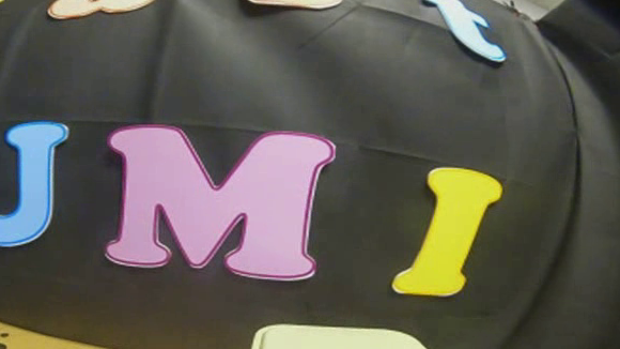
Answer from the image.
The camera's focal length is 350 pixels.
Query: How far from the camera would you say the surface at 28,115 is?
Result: about 457 mm
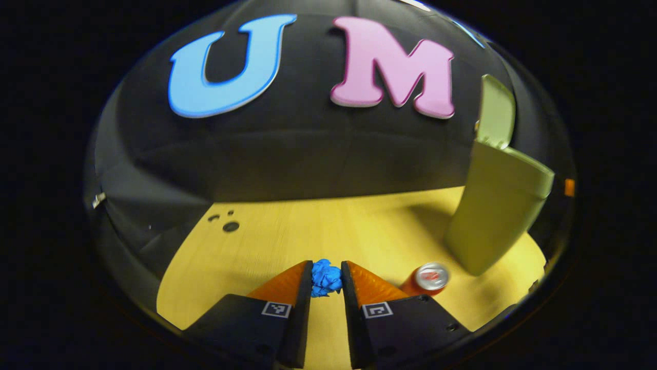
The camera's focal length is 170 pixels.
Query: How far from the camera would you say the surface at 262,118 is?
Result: about 311 mm
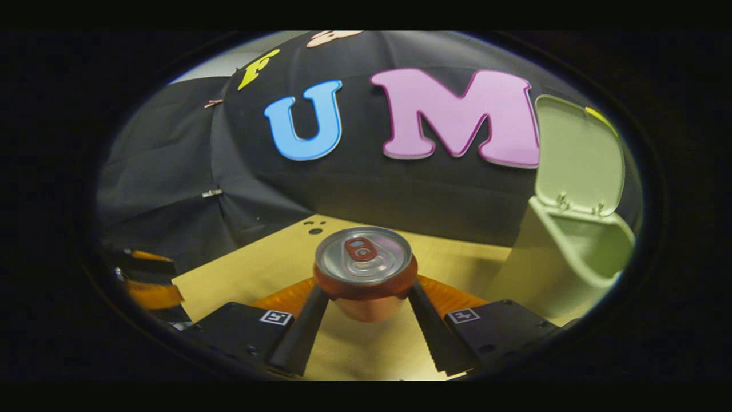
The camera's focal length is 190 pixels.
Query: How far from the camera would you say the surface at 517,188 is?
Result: about 304 mm
